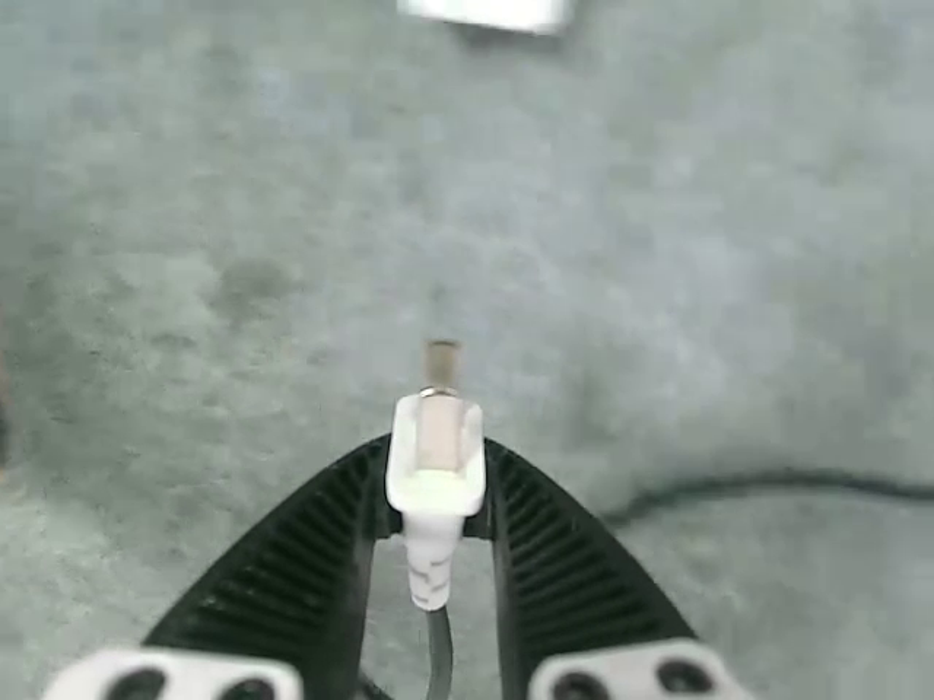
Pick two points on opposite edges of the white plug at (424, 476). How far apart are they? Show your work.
Physical size ≈ 1.7 cm
Edge pixels: (387, 476), (485, 476)
Size in the image = 485 − 387 = 98 px
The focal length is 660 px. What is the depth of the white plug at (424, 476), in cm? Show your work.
Depth = focal length × physical size / size in the image = 660 × 1.7 / 98 = 11.4 cm
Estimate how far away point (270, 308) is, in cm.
18.9
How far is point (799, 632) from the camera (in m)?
0.221
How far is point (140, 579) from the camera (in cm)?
24.9
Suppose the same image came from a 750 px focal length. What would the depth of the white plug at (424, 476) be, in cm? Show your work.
Depth = focal length × physical size / size in the image = 750 × 1.7 / 98 = 13.0 cm
